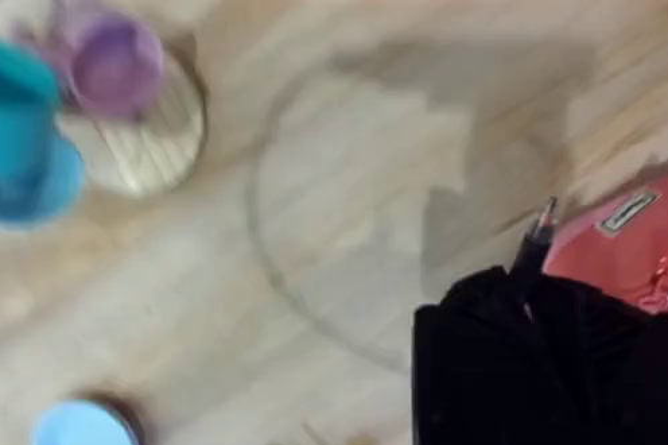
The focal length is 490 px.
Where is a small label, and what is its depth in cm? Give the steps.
Location: (643, 200)
Endpoints: (602, 231), (653, 192)
Apparent size = sqrt((653 - 602)**2 + (231 - 192)**2) = 64 px
Physical size ~ 3.7 cm
Distance from the camera = focal length * physical size / apparent size = 490 * 3.7 / 64 = 28.3 cm
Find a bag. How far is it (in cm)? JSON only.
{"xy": [640, 247], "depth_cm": 26.2}
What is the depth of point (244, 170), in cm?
34.5
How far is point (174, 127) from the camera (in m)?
0.334
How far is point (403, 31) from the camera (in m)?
0.323
